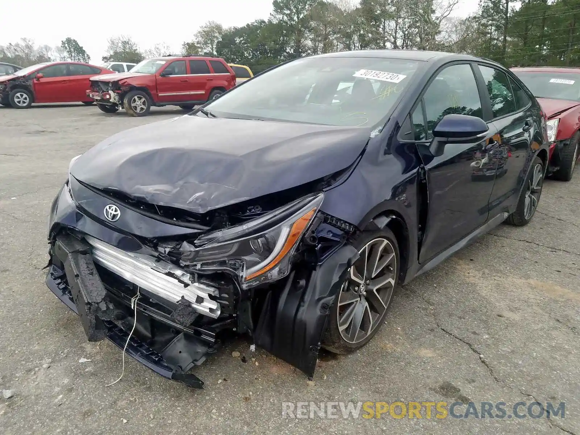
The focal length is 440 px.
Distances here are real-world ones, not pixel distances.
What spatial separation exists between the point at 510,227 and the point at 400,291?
209 centimetres

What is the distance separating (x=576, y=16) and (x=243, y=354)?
41188mm

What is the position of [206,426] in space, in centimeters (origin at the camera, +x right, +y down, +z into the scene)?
(-37, 92, 195)

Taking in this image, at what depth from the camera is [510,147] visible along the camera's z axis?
356cm

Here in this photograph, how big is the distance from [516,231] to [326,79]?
2.72 m

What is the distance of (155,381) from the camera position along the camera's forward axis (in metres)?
2.21

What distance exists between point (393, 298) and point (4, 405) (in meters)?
2.09

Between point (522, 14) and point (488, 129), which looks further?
point (522, 14)

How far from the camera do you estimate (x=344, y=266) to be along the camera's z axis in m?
2.06

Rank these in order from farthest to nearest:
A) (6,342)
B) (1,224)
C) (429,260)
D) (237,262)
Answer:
(1,224), (429,260), (6,342), (237,262)

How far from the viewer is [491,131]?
128 inches

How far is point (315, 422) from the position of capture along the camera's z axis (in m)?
2.01

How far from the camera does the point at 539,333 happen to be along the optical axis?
2.75 metres

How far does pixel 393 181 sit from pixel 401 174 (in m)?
0.09

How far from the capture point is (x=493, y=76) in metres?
3.70

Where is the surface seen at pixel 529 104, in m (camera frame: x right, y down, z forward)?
(2.31, -1.09, 4.24)

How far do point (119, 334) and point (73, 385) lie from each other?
34 centimetres

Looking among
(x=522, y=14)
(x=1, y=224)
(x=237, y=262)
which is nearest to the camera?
(x=237, y=262)

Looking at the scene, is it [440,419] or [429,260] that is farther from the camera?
[429,260]

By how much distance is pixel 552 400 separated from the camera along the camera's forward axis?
218 centimetres

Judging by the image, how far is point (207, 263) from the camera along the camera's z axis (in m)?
1.88

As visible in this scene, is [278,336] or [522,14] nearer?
[278,336]

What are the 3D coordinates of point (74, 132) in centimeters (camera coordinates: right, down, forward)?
(-514, -204, 1052)
